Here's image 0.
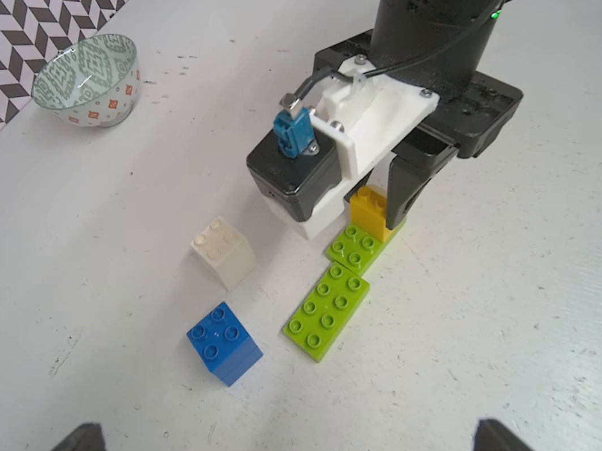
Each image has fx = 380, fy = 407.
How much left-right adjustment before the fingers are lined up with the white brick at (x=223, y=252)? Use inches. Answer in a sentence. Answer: The left/right gap between the gripper fingers and the white brick at (x=223, y=252) measures 1.1 inches left.
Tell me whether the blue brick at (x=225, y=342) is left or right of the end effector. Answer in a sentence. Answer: Relative to the gripper, the blue brick at (x=225, y=342) is on the left.
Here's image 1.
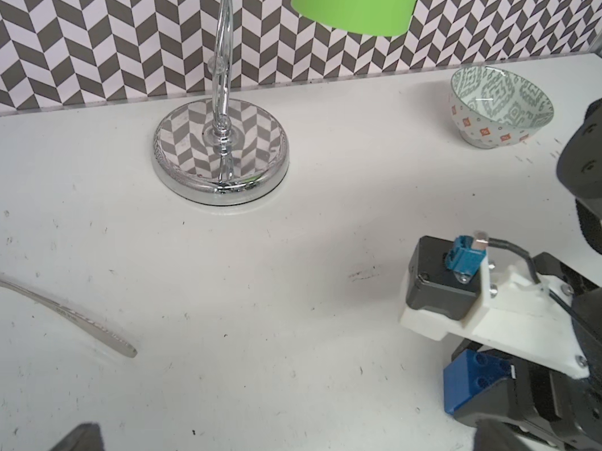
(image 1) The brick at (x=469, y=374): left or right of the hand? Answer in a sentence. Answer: To line up with the brick at (x=469, y=374), the gripper must shift right.
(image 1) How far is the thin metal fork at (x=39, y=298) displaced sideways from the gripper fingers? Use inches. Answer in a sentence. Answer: The horizontal offset in the image from the tool tip to the thin metal fork at (x=39, y=298) is 6.8 inches left.
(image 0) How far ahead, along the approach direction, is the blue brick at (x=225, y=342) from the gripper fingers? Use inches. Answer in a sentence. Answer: Depth-wise, along the approach, the blue brick at (x=225, y=342) lies in front of the fingers by 4.5 inches.
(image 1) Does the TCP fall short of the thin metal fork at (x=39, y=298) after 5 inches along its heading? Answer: yes
